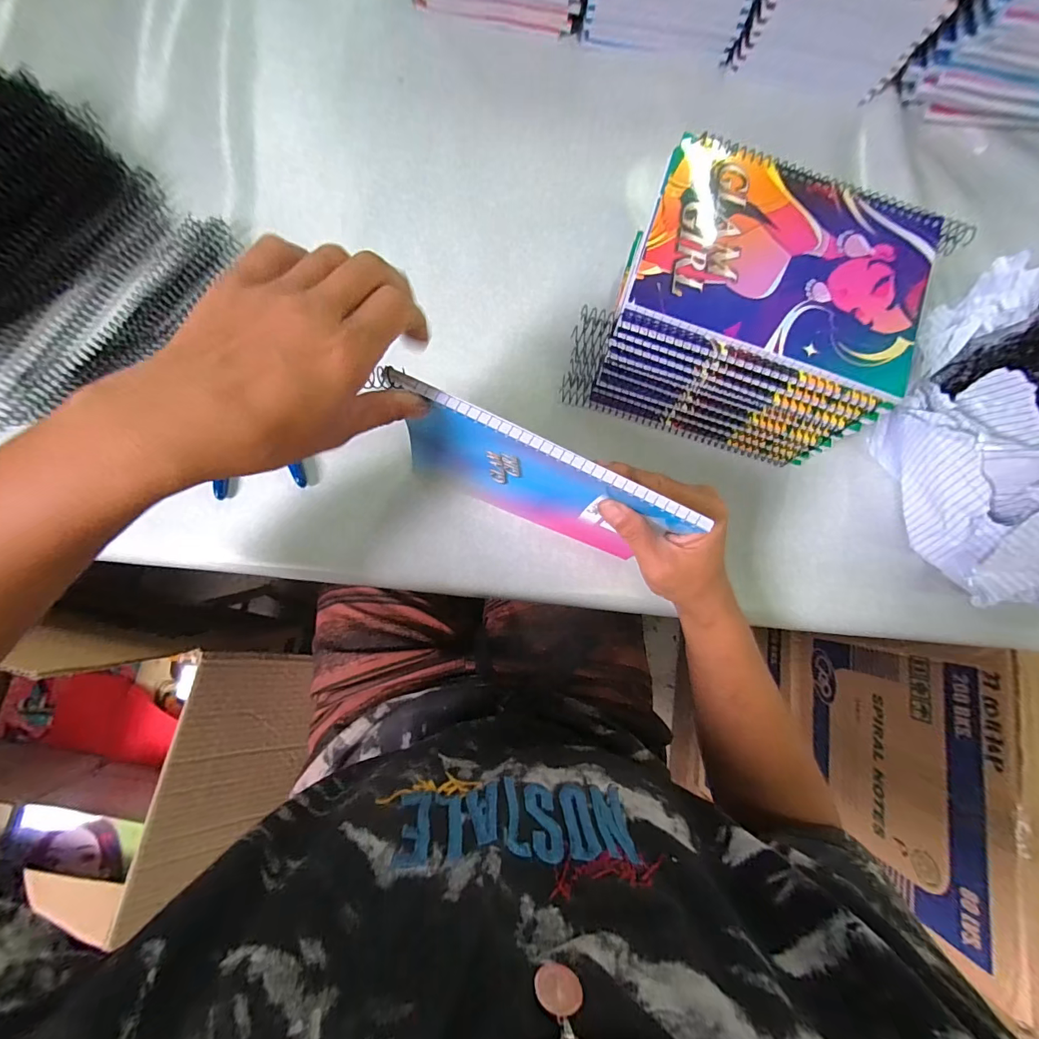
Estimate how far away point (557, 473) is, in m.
0.293
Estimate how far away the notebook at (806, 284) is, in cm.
30.7
